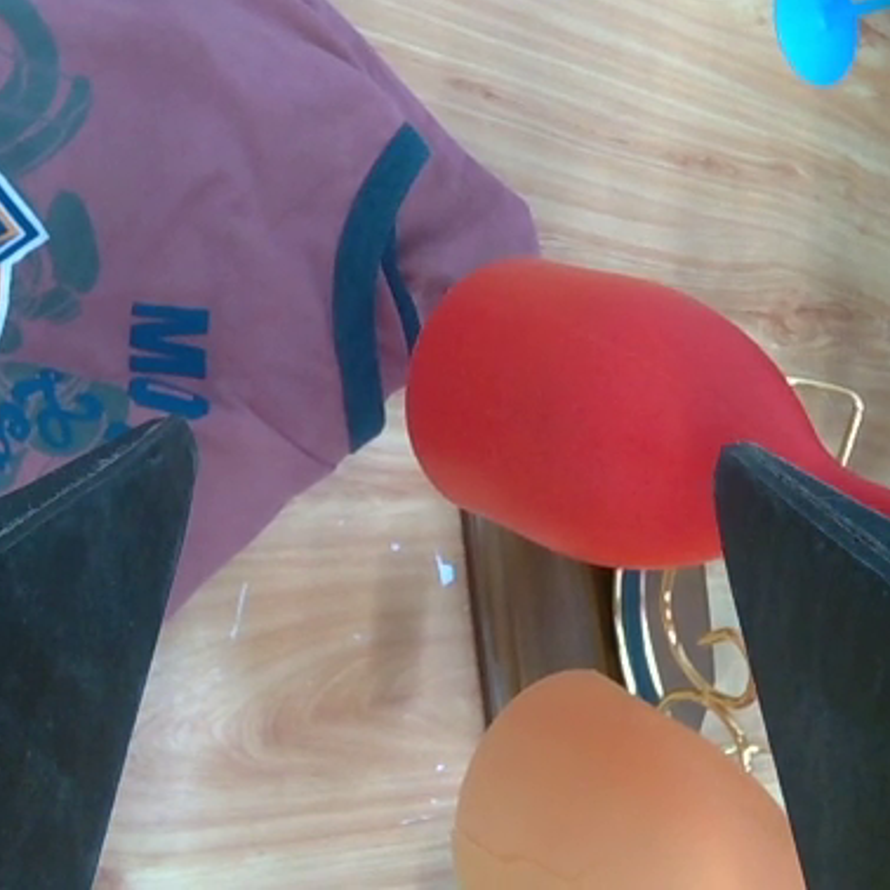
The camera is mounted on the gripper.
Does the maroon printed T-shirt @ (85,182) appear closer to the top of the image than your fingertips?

yep

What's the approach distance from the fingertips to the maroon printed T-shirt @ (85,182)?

14.6 centimetres

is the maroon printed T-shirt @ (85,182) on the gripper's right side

nope

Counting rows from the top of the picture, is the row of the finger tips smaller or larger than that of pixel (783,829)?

smaller

